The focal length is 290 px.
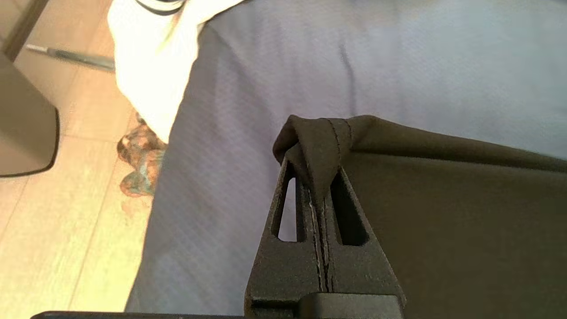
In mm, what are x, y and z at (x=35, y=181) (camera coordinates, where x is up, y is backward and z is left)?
(-65, -853, 734)

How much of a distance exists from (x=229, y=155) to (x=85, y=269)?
751mm

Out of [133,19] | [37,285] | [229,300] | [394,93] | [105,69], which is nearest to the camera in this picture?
[229,300]

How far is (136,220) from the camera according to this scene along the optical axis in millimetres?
851

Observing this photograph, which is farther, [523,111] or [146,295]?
[523,111]

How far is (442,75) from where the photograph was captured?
360mm

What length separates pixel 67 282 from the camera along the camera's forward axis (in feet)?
2.48

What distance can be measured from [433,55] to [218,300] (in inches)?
14.63

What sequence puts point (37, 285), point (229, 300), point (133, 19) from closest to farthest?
point (229, 300), point (133, 19), point (37, 285)

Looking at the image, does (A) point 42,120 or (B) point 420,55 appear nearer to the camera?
(B) point 420,55

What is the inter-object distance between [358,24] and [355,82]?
0.292 ft

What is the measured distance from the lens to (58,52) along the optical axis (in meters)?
1.07

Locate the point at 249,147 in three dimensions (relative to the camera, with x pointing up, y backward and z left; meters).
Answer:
(0.012, -0.289, 0.034)

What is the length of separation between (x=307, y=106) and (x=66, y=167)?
90.2 cm

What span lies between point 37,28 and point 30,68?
0.19 metres

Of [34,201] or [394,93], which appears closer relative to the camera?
[394,93]

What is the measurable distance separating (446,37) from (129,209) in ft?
2.91

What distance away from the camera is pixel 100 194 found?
0.87m

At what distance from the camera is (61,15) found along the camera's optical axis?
1.14m

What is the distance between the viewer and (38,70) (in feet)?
3.33

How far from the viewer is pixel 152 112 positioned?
65.4 centimetres

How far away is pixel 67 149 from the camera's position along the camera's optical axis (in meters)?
0.91

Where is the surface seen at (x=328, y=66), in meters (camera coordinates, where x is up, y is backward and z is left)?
(0.109, -0.339, -0.052)
